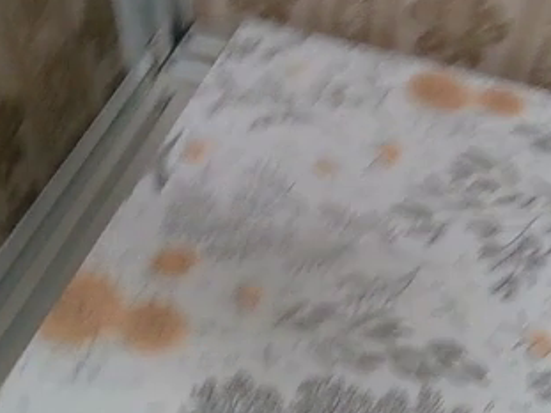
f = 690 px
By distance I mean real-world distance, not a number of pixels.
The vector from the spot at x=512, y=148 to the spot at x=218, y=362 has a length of 227 mm.
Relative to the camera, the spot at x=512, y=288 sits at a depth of 366 mm.
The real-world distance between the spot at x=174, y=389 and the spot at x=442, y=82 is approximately 272 mm.
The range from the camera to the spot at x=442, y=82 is 467 mm.
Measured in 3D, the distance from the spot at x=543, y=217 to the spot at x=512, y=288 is 55 mm.
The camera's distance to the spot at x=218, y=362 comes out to 336 mm.
